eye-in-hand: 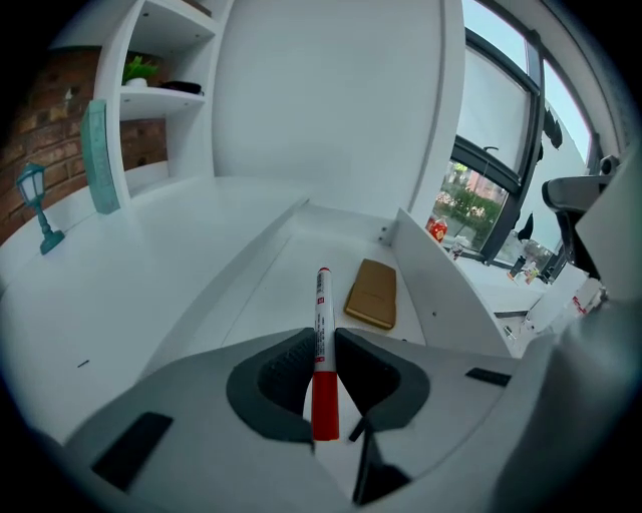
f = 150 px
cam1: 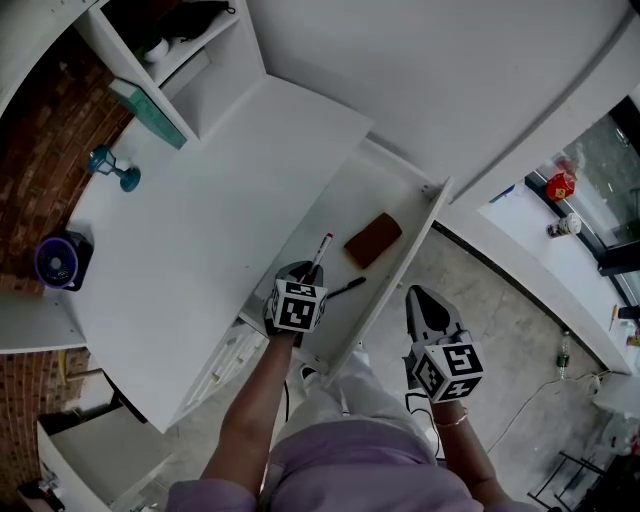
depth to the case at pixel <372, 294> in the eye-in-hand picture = 23.8 cm
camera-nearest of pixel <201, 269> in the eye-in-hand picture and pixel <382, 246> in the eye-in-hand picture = pixel <201, 269> in the eye-in-hand picture
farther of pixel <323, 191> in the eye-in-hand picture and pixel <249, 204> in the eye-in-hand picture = pixel <323, 191> in the eye-in-hand picture
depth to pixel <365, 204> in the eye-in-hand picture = 58.0 cm
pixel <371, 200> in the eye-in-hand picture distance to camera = 56.8 cm
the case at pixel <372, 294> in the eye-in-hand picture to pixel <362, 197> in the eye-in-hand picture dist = 44.1 cm
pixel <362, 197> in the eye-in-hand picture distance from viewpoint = 56.4 cm
